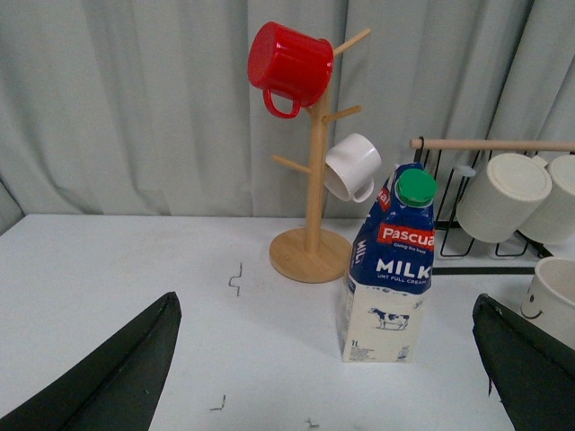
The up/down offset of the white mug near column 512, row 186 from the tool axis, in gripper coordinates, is 105 millimetres down.
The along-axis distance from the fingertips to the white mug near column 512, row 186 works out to 306 millimetres.
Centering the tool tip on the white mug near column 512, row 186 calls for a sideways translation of 257 millimetres to the right.
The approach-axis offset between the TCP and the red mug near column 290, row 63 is 307 millimetres.
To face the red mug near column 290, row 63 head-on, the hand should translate 5 millimetres to the left and 28 millimetres up.
